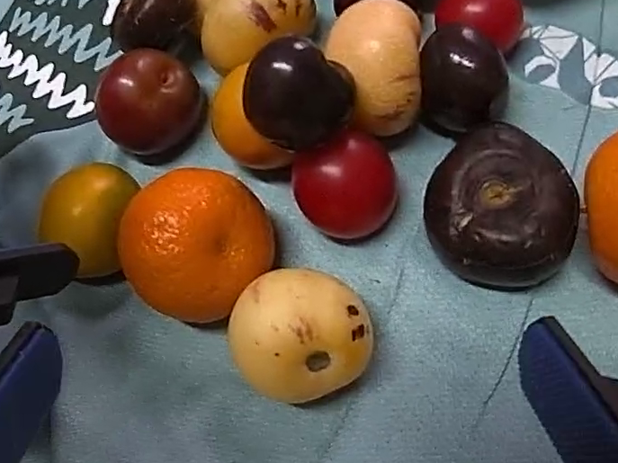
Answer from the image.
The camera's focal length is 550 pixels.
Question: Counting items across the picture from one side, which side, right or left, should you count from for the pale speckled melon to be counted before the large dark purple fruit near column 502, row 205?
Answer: left

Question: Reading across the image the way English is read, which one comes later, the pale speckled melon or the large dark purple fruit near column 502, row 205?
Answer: the large dark purple fruit

